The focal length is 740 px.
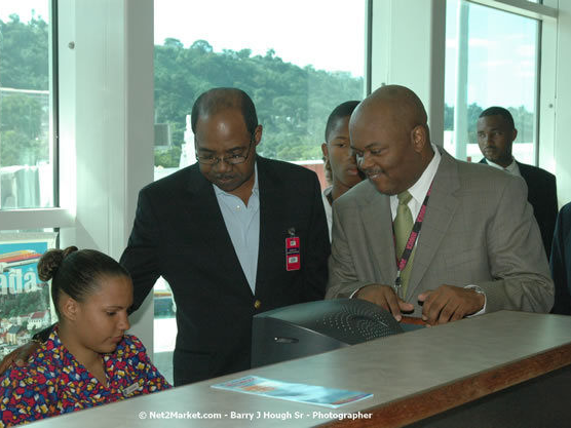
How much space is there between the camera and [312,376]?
1.13m

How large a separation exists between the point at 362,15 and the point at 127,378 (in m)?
3.83

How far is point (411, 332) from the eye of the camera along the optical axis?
154cm

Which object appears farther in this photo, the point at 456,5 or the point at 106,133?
the point at 456,5

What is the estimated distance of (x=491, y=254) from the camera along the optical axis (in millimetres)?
2300

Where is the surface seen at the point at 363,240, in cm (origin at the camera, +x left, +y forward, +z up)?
(-26, 246, -9)

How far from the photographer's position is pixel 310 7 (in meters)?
4.91

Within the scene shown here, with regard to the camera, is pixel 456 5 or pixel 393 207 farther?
pixel 456 5

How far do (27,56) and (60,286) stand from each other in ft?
5.48

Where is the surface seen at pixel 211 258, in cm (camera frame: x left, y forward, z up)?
(25, 244, -15)

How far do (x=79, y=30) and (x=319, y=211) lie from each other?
1.67 metres

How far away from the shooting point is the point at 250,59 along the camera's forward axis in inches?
176

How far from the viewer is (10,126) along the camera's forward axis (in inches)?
135

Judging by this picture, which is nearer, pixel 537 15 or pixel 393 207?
pixel 393 207

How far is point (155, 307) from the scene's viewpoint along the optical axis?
3.80 m

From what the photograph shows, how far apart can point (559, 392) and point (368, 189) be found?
110 centimetres

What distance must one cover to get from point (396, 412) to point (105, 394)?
132 cm

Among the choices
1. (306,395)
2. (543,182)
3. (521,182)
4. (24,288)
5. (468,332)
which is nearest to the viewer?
(306,395)

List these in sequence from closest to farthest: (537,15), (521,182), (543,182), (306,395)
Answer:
(306,395) < (521,182) < (543,182) < (537,15)

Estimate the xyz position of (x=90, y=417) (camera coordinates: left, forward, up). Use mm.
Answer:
(237, 893, -247)

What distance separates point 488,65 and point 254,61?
2.72 metres

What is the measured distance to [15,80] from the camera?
343cm

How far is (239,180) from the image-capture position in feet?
7.72
